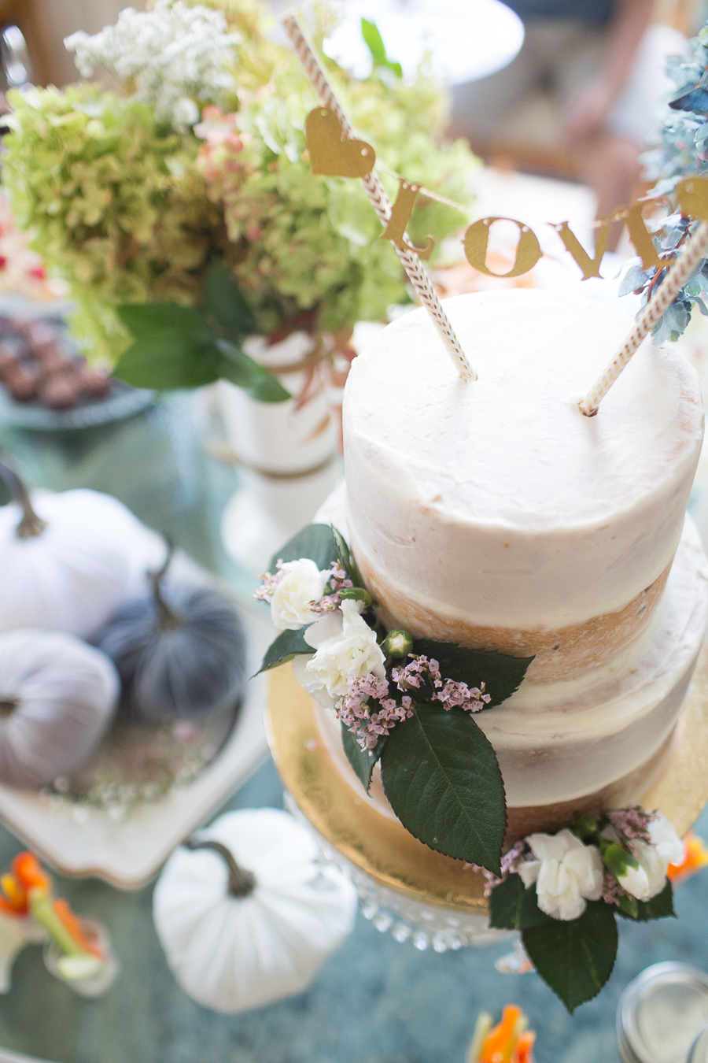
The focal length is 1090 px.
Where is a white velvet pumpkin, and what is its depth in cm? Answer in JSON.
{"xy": [257, 920], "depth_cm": 59.4}
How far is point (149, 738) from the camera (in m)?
0.73
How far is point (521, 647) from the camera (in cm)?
41.7
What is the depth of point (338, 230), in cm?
59.9
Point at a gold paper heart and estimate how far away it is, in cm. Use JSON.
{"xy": [336, 148], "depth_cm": 37.6}
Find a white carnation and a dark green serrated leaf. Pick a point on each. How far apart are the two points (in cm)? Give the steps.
White carnation: pixel (339, 653), depth ≈ 41.7 cm
Dark green serrated leaf: pixel (447, 786), depth ≈ 42.0 cm
Difference in the image plane ≈ 6.6 cm
Depth difference = 42.0 - 41.7 = 0.3 cm
Total distance = √(difference in the image plane² + depth difference²) = √(6.6² + 0.3²) = 6.6 cm
